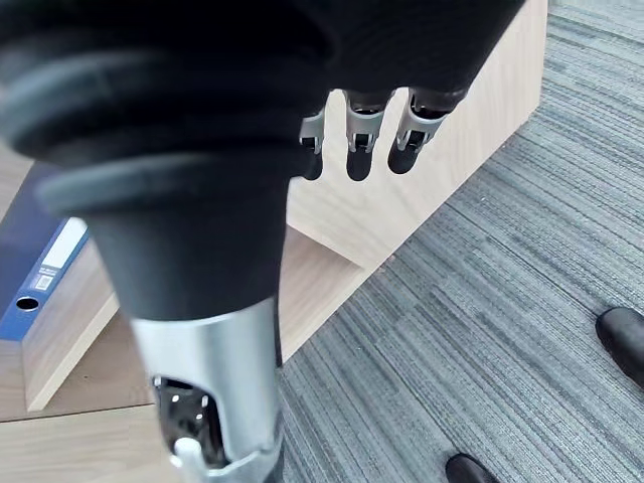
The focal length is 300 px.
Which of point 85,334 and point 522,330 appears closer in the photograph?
point 85,334

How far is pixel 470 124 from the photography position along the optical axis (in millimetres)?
475

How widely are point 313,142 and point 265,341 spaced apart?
105 millimetres

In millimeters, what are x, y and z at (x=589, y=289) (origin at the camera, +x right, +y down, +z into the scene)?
(434, 57, 472)

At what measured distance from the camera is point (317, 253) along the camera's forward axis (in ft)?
2.293

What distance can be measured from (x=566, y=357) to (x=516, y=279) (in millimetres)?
138

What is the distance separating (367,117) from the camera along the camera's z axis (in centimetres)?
14.2

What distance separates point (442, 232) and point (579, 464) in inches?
16.38

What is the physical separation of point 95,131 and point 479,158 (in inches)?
26.11

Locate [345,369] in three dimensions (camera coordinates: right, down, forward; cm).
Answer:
(6.9, 25.1, 64.9)

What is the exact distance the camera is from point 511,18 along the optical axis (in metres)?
0.062

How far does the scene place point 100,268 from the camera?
0.383 meters

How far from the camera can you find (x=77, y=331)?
14.27 inches

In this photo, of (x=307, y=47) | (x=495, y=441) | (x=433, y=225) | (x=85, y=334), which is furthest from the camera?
(x=433, y=225)

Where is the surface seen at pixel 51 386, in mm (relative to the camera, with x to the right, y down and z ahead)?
(-331, 170, 379)

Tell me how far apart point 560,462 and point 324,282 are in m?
0.483

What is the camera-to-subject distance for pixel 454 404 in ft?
1.742

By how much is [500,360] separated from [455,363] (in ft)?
0.237

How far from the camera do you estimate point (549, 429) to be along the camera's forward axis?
45.6cm

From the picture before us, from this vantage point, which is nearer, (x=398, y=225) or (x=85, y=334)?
(x=85, y=334)

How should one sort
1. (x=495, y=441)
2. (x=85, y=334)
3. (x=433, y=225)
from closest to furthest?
(x=85, y=334) → (x=495, y=441) → (x=433, y=225)

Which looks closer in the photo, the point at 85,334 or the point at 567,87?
the point at 85,334

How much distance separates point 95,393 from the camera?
1.463 feet
